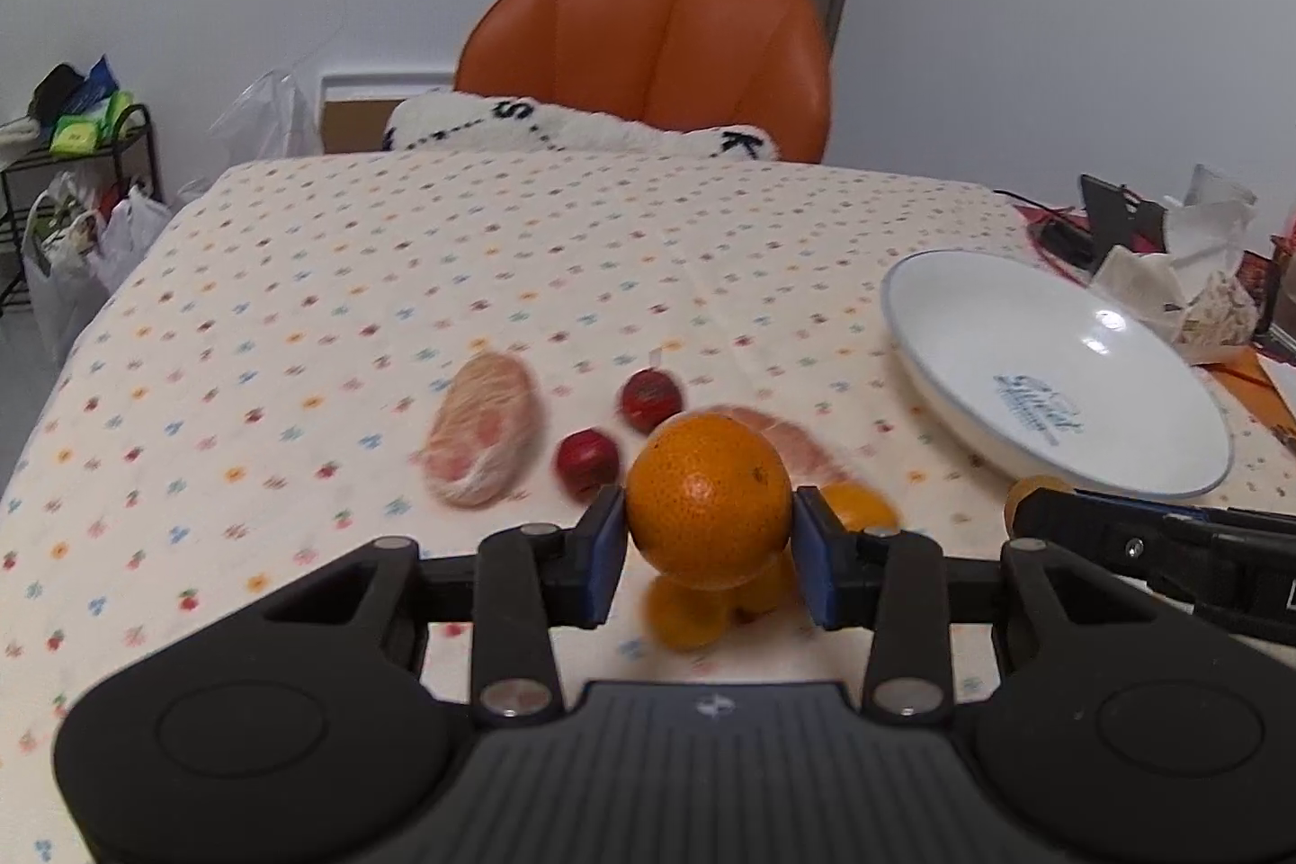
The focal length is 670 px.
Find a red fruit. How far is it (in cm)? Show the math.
Position in the image: (586, 458)
Endpoints: (559, 479), (615, 444)
Apparent span = sqrt((615 - 559)^2 + (479 - 444)^2) = 66 px
Physical span: about 2.2 cm
Distance from the camera = focal length * physical span / apparent span = 670 * 2.2 / 66 = 22.3 cm
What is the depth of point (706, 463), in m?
0.14
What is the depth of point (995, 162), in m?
1.25
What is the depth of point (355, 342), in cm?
27.0
